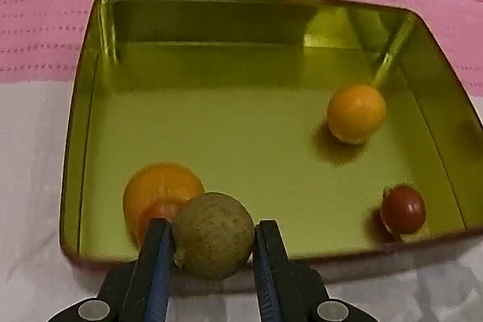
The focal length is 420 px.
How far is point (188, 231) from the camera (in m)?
0.110
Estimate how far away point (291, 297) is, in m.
0.084
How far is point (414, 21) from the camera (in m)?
0.276
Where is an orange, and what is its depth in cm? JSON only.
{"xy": [356, 112], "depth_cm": 24.1}
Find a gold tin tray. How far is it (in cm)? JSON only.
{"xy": [221, 84], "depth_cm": 27.9}
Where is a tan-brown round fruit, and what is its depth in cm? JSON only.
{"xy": [214, 227], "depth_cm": 10.9}
